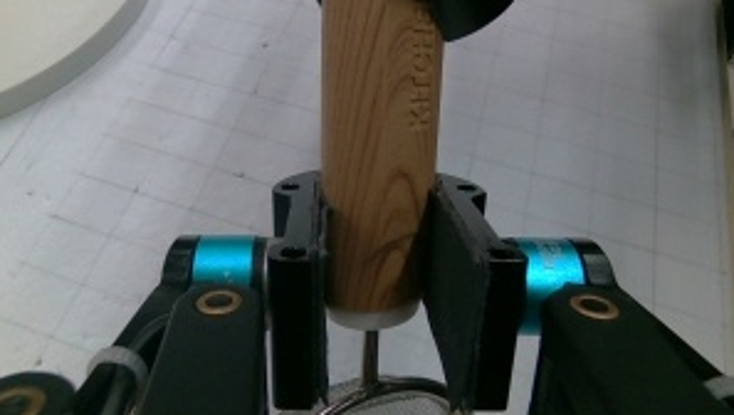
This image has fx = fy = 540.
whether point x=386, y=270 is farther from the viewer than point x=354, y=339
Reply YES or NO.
NO.
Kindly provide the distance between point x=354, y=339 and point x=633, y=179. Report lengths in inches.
5.1 in.
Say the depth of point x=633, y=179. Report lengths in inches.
8.7 in.
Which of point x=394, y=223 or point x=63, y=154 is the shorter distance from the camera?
Point x=394, y=223.
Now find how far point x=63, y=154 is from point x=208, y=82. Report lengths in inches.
2.6 in.
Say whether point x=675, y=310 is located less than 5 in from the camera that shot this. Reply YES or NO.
NO.
